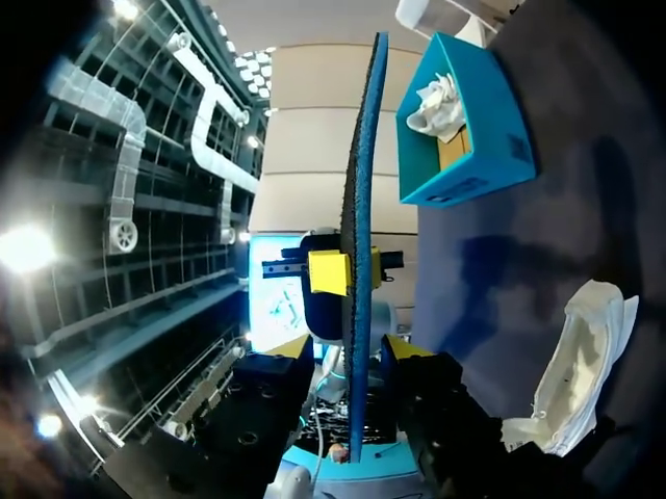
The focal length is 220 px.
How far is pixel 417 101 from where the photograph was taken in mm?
461

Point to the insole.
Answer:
[367, 156]

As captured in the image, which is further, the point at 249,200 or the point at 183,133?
the point at 249,200

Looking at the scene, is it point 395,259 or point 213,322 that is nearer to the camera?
point 395,259

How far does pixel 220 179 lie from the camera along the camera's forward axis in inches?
178.97

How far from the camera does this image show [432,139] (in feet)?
1.920

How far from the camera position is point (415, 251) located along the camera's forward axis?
1.930m

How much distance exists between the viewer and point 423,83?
0.385 m

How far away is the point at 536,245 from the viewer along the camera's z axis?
25.4 cm

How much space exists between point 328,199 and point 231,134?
4711mm

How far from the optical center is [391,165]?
6.825 feet

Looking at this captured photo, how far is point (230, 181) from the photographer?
15.562 ft

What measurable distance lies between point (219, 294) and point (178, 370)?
7.481 feet

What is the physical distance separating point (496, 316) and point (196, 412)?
625.8 cm

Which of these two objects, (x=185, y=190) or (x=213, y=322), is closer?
(x=185, y=190)

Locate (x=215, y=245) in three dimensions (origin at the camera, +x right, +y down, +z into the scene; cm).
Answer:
(-356.2, -26.3, 514.5)

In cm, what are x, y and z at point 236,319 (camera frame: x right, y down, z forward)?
(-332.9, 191.9, 576.1)

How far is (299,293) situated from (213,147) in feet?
15.379
